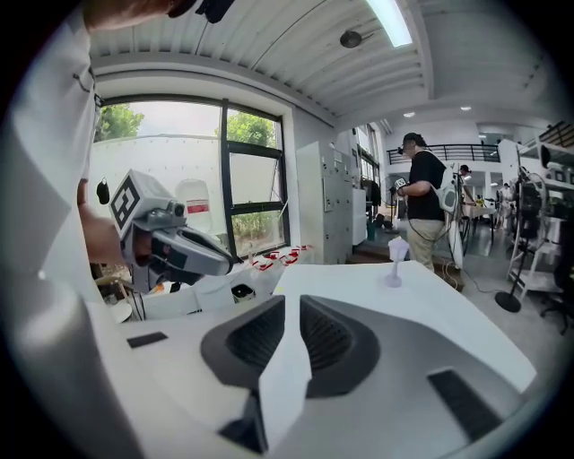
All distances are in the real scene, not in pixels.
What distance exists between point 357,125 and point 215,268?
124.95 inches

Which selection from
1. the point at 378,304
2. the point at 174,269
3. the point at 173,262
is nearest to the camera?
the point at 173,262

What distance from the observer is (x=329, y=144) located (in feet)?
5.505

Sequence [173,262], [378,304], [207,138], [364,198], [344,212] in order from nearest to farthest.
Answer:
[173,262], [378,304], [207,138], [344,212], [364,198]

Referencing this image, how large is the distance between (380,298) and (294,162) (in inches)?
76.52

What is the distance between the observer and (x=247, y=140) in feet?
5.585

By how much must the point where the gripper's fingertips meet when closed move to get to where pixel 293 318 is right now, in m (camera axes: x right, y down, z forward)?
(0.014, 0.213, 0.241)

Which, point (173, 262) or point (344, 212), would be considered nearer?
point (173, 262)

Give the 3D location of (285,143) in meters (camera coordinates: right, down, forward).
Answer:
(-0.090, -1.335, 1.960)

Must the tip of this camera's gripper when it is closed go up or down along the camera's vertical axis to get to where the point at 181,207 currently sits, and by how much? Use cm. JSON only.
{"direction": "up", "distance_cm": 8.3}

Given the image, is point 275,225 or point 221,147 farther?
point 275,225

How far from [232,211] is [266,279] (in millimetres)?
930

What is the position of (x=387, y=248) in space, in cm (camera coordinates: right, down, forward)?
(173.0, 38.8, 210.5)

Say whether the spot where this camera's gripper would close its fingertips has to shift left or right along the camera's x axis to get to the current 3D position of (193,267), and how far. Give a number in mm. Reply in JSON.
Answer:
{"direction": "left", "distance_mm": 107}

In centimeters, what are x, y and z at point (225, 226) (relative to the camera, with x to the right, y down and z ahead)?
(-81.6, -1.0, 157.9)

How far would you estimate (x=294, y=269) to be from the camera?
2.178 feet

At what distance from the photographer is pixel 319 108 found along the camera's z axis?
202.3 centimetres

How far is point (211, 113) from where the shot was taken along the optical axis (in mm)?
1298

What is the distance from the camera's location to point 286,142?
1.944 metres

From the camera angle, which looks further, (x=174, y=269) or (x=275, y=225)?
(x=275, y=225)

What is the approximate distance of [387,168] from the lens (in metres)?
5.454

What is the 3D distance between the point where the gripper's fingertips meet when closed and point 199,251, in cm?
10.5

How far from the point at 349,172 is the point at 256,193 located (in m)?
1.522

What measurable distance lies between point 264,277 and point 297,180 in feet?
4.551

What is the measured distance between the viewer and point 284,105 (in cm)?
162.9

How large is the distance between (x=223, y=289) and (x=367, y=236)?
289.5 centimetres

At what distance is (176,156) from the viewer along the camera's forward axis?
1.157 meters
